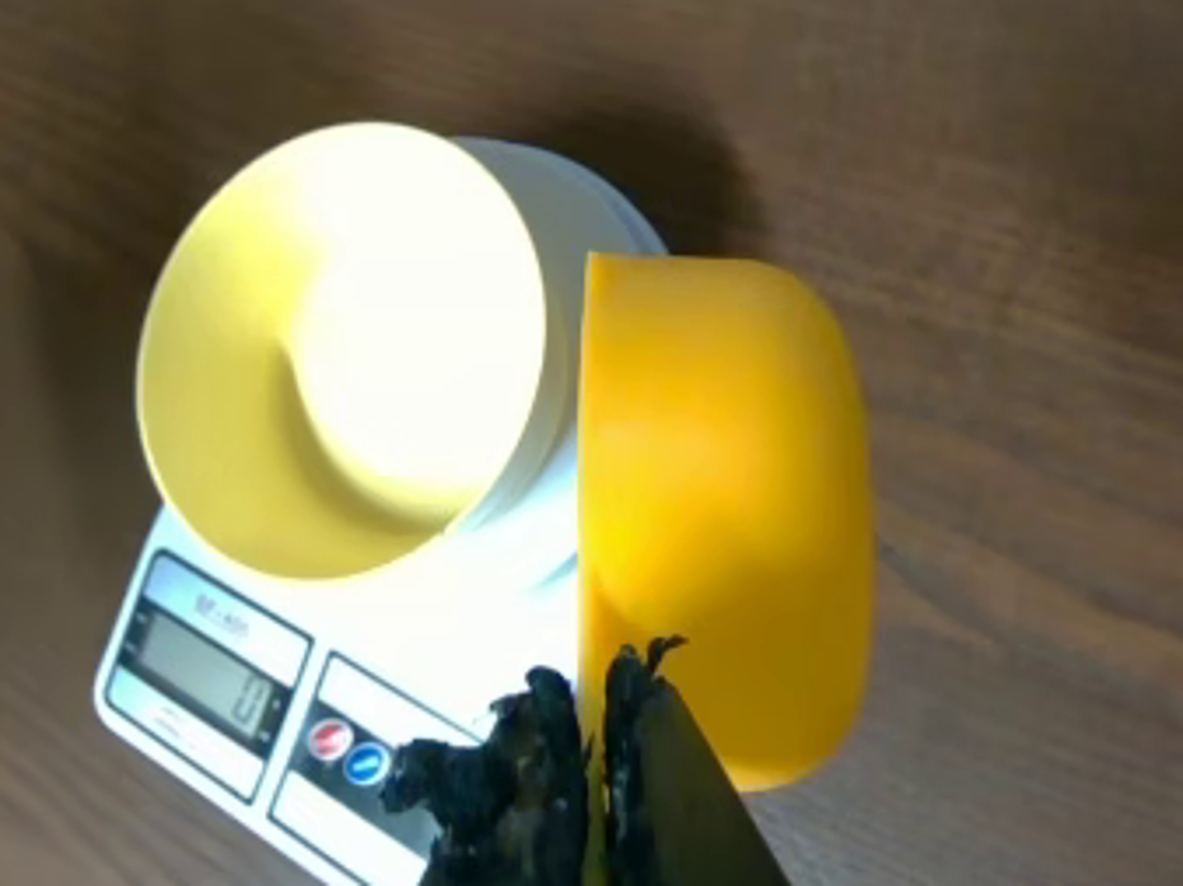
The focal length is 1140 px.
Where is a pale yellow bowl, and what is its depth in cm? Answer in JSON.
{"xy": [341, 365], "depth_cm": 33.3}
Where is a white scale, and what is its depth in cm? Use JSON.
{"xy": [271, 681], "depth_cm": 34.4}
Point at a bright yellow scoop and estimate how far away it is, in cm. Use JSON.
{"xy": [754, 604], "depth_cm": 11.1}
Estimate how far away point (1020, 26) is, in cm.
32.8
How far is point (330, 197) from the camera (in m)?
0.32
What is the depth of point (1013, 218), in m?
0.32
